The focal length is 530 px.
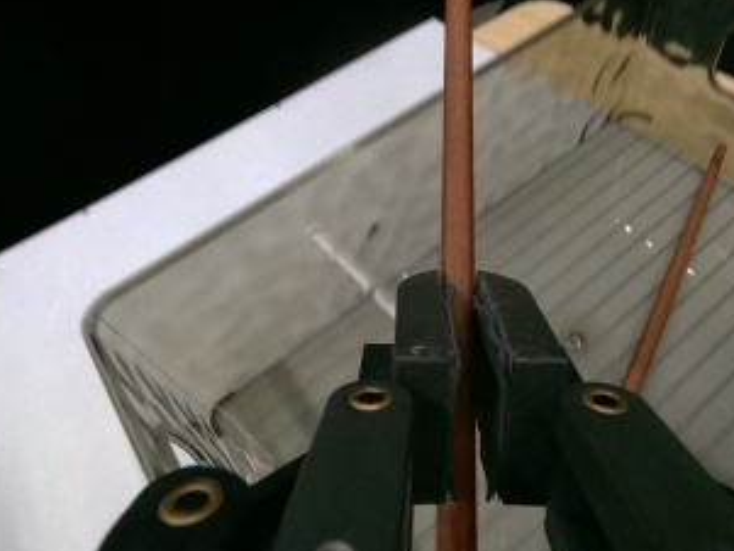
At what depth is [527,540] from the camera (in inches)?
6.48

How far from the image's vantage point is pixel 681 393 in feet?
0.590

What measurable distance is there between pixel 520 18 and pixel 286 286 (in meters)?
0.256

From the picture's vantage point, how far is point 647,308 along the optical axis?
0.658ft

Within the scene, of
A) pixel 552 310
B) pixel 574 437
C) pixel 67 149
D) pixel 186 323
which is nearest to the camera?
pixel 574 437

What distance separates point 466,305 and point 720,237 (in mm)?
176

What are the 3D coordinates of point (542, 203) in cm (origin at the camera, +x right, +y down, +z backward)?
(8.2, -3.3, -24.1)

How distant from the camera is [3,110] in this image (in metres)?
0.337

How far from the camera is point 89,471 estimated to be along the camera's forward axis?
21.2cm

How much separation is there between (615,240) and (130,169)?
307 mm

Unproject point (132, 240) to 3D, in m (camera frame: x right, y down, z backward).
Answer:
(-0.121, -0.018, -0.285)

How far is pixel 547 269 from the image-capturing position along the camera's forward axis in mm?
220

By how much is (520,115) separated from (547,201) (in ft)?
0.141

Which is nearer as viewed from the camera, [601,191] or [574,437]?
[574,437]

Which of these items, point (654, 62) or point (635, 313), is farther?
point (654, 62)

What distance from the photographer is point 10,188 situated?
34.7 cm

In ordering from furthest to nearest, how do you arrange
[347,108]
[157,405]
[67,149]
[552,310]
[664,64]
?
[67,149] > [347,108] > [664,64] > [552,310] > [157,405]

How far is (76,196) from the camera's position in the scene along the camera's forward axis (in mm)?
358

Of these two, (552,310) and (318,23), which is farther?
(318,23)

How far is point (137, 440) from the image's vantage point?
128mm

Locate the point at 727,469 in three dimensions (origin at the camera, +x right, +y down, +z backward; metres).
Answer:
(0.118, 0.063, -0.164)

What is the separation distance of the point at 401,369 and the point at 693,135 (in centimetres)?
23.8

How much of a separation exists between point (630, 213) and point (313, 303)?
145 mm
